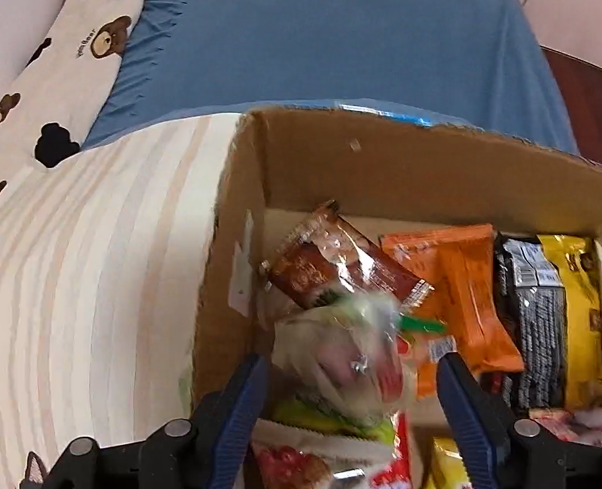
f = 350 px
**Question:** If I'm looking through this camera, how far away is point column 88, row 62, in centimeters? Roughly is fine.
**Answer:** 74 cm.

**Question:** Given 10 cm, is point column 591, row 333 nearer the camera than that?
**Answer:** No.

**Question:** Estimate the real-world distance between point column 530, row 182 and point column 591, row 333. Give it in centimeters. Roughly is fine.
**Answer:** 13 cm.

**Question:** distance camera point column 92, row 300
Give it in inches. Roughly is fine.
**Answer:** 9 in.

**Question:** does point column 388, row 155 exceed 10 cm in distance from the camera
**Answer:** Yes.

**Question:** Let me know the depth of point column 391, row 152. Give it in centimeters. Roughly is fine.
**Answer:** 17 cm.

